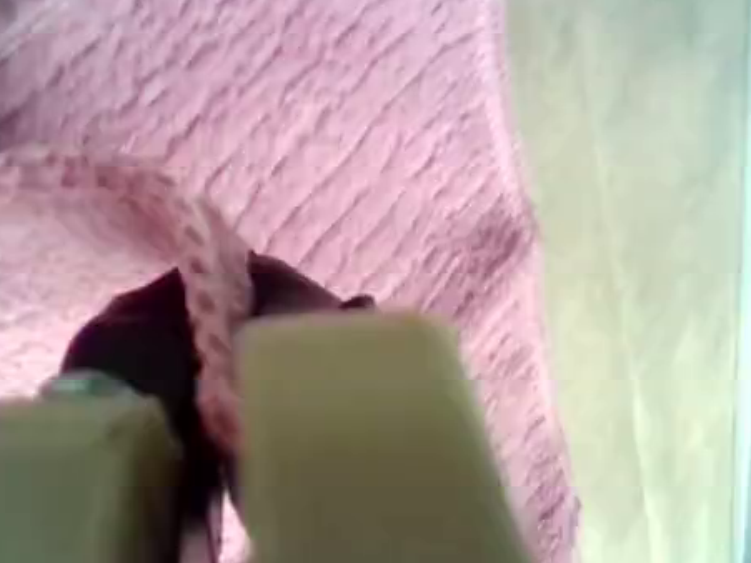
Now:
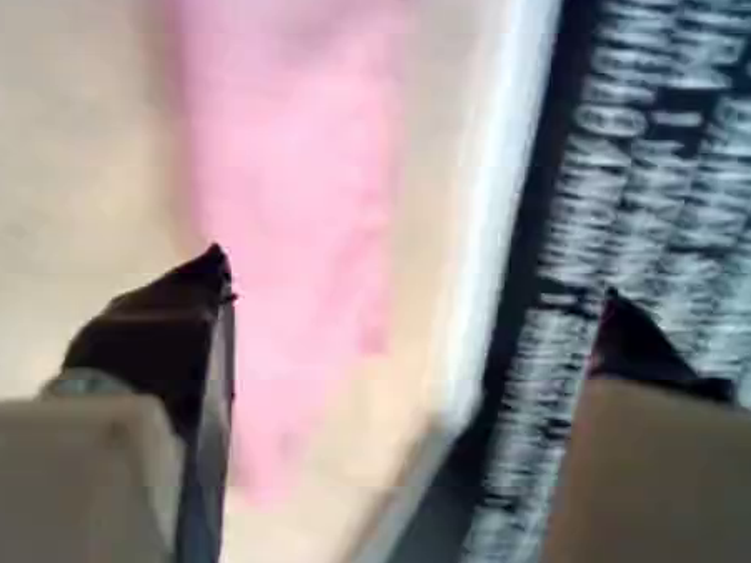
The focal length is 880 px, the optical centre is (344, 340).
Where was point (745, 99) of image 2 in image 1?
out of view
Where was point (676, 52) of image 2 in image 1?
out of view
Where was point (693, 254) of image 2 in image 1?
out of view
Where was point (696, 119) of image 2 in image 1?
out of view
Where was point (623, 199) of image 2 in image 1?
out of view
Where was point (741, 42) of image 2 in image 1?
out of view
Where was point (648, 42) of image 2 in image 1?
out of view
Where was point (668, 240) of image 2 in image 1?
out of view
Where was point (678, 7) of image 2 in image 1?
out of view
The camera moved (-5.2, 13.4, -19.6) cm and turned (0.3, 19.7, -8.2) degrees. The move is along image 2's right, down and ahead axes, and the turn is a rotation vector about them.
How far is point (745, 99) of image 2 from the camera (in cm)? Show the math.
Same point in image 1: out of view, so can't triangulate
Estimated depth ~ 55.5 cm
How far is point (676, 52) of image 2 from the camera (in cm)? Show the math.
Same point in image 1: out of view, so can't triangulate
Estimated depth ~ 55.2 cm
